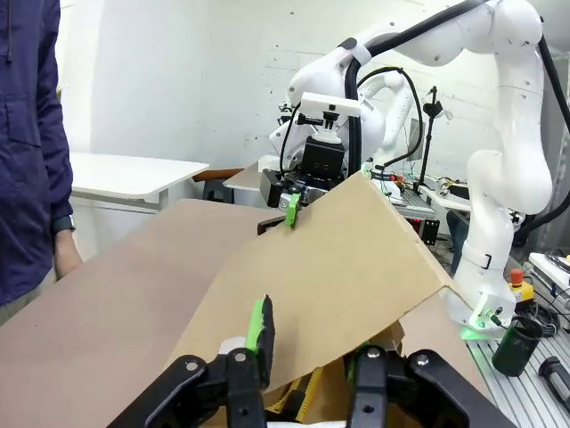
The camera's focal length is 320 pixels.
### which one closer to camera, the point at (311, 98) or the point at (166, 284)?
the point at (311, 98)

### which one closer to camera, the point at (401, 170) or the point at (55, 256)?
the point at (55, 256)

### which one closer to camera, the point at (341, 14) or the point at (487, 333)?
the point at (487, 333)

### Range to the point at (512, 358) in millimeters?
483 millimeters

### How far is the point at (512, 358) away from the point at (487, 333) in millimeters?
119 millimeters

